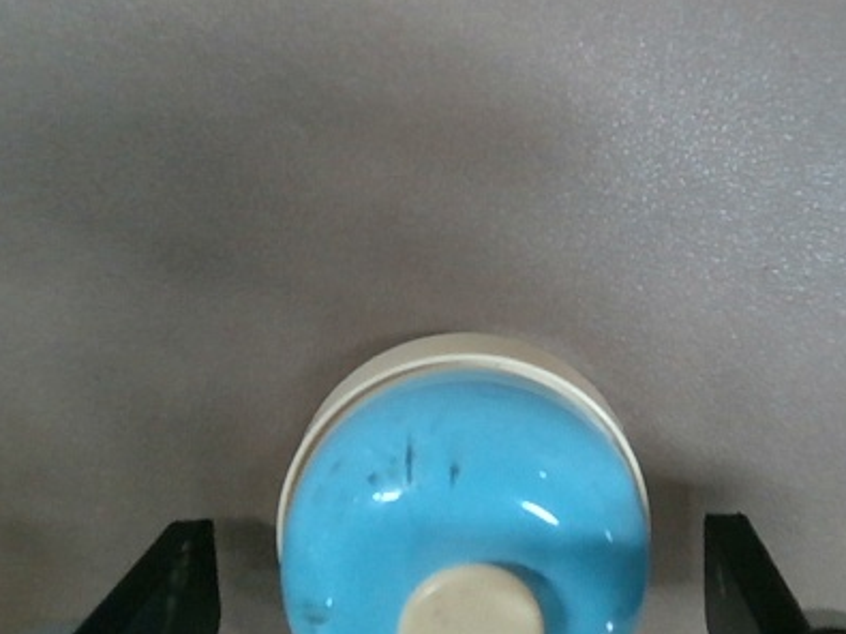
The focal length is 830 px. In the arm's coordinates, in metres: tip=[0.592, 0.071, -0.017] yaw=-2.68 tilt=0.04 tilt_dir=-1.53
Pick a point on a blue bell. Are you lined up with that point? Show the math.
Blue bell: pixel (463, 519)
Spot straight below the gripper: (459, 532)
Offset right in the picture ≈ 0.003 m
Offset up in the picture ≈ 0.023 m
Picture right, in the arm's axes = (cos(yaw), sin(yaw)) = (cos(-2.68), sin(-2.68)) = (-0.895, -0.445)
Picture up, in the arm's axes = (-sin(yaw), cos(yaw)) = (0.445, -0.895)
Move = offset right × picture right + offset up × picture up = 0.003 × (-0.895, -0.445) + 0.023 × (0.445, -0.895) = (0.008, -0.022) m
New position = tip + move = (0.592, 0.071) + (0.008, -0.022) = (0.600, 0.049) m
Length of the move = √(0.008² + (-0.022)²) = 0.023 m
Lined up (within 0.02 m)? 0.023 ≥ 0.02, so no
